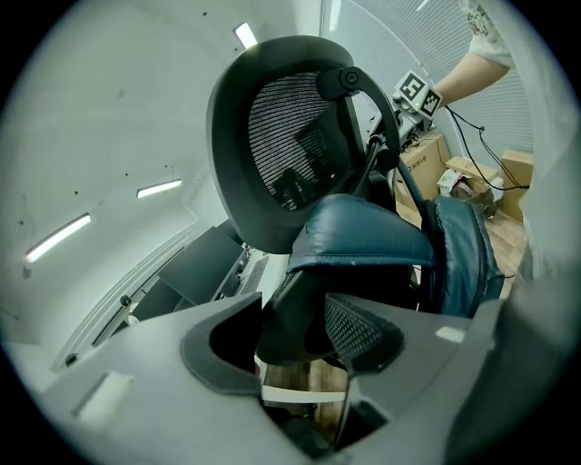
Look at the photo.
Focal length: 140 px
**Looking at this photo, what's the depth of pixel [212, 290], in metres? Answer in JSON.**
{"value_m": 0.64}

**Is pixel [400, 186] nearer the camera than pixel [175, 146] is? Answer in JSON.**
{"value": true}

**Is pixel [245, 284] less than 1 m from the camera? Answer in JSON.**
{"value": true}

**Which of pixel [185, 178] and pixel [201, 136] is at the greater distance from the camera? Answer in JSON.**
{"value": "pixel [185, 178]"}

**Next, the distance between pixel [185, 178] and pixel [400, 186]. Give it in metres. Answer in JSON.**
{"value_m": 4.70}

**For the log: distance between pixel [201, 136] and pixel [245, 284], in metres? Answer in JSON.**
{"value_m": 3.56}

**what's the real distance pixel [175, 146] to pixel [197, 169]
Give it in metres. Answer in JSON.**
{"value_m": 0.99}

